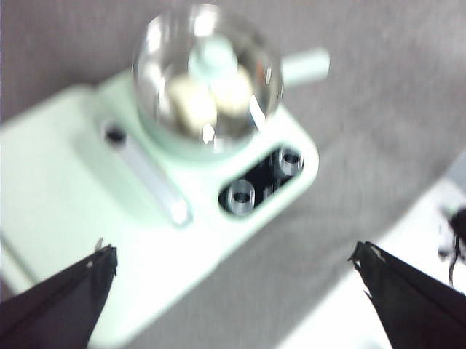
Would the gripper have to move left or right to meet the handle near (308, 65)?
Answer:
right
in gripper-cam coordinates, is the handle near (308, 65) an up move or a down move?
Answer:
up
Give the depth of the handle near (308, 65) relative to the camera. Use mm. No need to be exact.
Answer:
408
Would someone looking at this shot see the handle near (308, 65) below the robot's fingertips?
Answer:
no
